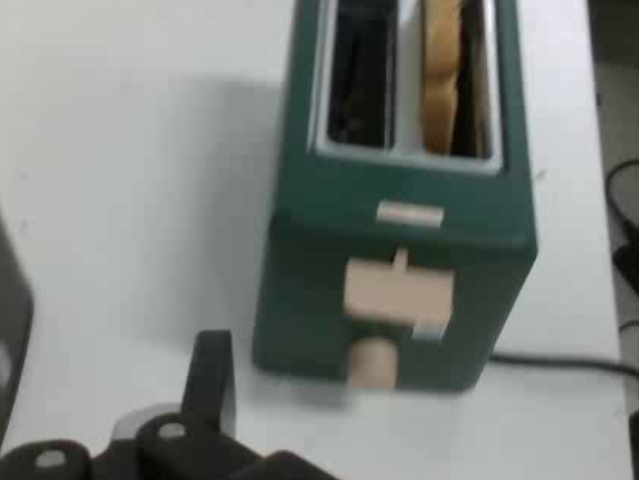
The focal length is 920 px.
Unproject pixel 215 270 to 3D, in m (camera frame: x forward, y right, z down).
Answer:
(0.591, -0.067, 0.020)

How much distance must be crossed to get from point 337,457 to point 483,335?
0.112 meters

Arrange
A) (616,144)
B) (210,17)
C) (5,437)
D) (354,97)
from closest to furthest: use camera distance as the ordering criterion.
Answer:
(5,437) → (354,97) → (210,17) → (616,144)

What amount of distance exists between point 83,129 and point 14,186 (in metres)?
0.066

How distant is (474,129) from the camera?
49.5cm

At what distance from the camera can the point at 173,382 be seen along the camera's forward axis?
1.781 ft

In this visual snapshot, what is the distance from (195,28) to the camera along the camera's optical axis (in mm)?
717

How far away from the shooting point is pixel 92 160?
63.2cm

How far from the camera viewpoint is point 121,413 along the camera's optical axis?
20.78 inches

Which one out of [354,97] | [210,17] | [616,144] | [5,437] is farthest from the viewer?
[616,144]

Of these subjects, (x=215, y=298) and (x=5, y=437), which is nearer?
(x=5, y=437)

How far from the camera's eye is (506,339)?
0.587 meters

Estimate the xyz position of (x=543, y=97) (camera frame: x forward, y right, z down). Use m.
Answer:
(0.715, 0.170, -0.109)

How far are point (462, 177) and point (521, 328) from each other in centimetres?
18.1

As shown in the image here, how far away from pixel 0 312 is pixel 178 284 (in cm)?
12.4

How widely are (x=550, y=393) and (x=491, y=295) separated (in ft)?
0.456

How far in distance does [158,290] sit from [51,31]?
247 millimetres

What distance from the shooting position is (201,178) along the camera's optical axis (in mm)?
633

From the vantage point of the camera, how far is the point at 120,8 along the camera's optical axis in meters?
0.720

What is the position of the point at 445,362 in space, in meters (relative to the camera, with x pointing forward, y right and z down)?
(0.521, 0.070, 0.069)

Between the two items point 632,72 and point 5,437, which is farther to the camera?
point 632,72

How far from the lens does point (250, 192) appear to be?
63.1cm

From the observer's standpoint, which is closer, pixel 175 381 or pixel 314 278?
pixel 314 278
